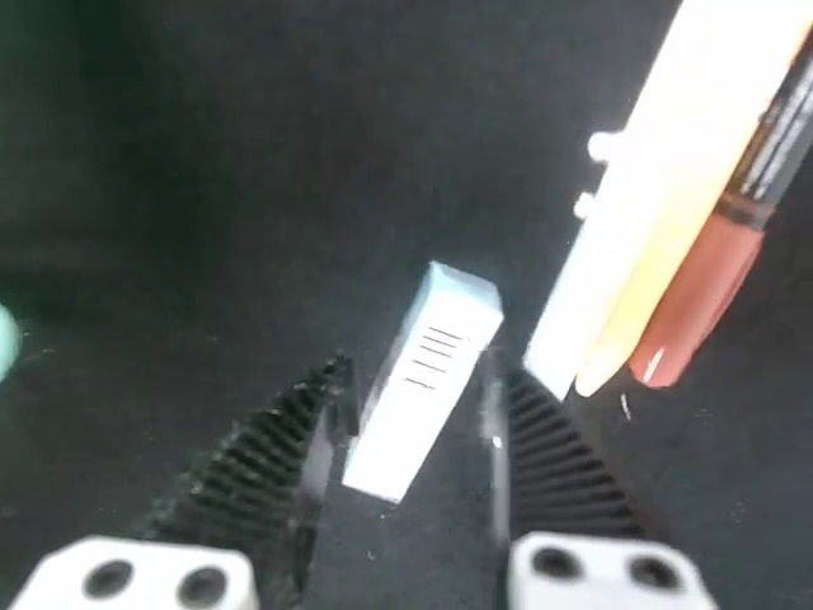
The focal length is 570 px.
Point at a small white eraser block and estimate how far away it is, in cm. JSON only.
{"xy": [452, 320], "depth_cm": 11.9}
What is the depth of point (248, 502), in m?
0.09
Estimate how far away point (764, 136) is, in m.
0.11
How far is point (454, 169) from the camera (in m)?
0.12
